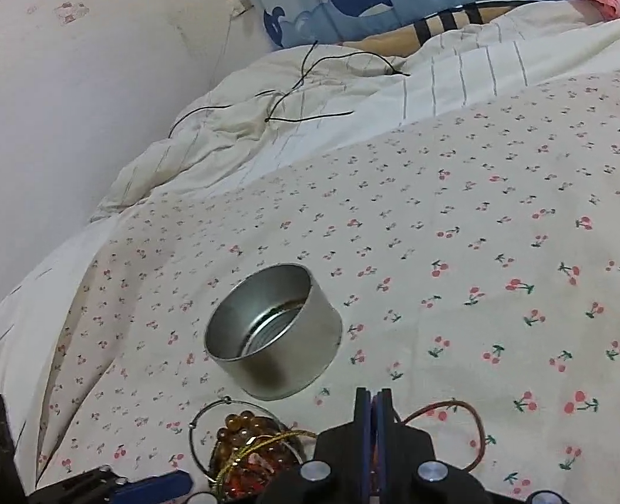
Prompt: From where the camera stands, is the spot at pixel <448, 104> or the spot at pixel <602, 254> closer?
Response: spot at pixel <602, 254>

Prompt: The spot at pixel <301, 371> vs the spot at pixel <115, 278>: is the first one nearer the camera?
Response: Yes.

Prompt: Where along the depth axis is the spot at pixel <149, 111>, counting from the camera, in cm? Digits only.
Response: 99.0

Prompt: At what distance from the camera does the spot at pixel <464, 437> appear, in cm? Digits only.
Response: 15.6

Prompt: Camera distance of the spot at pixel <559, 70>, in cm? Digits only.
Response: 43.9

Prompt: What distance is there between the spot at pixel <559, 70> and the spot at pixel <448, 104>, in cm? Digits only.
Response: 20.8

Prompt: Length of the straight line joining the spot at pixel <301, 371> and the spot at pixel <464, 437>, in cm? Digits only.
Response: 12.2

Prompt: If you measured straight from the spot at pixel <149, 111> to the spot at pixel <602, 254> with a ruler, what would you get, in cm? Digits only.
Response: 115.5

